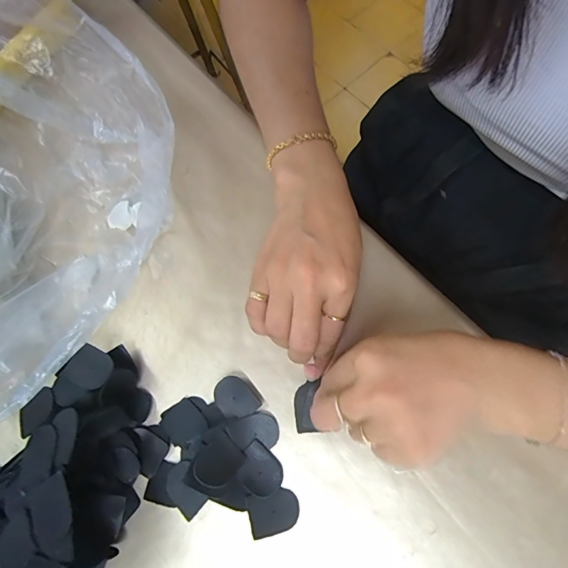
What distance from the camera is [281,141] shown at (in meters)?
0.288

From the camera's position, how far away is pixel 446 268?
408mm

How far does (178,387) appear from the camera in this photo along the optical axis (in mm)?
301

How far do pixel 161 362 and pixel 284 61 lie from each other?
0.833ft

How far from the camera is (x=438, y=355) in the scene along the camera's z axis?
0.725ft

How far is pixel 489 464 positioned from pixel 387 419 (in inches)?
4.57

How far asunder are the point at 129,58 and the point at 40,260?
191mm

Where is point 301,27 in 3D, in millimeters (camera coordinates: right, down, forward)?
(14, -206, 310)

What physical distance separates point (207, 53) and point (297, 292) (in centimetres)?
120.8

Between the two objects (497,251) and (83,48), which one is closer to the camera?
(83,48)

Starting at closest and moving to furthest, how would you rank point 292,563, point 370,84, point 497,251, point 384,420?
point 384,420 < point 292,563 < point 497,251 < point 370,84

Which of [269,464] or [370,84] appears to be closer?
[269,464]

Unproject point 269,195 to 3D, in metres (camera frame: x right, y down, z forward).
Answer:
(-0.012, -0.077, 0.334)

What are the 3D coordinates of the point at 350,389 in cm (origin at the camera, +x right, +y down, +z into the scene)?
(3.9, 6.1, 22.6)

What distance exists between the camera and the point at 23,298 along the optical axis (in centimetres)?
28.8

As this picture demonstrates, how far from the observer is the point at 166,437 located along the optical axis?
0.290 m

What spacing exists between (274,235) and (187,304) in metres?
0.100

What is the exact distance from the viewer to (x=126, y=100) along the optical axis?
0.324 metres

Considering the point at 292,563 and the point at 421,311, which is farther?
the point at 421,311

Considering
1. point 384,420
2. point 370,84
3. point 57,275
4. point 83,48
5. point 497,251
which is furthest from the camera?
point 370,84

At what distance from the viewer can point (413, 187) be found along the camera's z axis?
0.399 meters

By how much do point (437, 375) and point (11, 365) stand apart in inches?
10.49

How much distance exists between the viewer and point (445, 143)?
0.380m
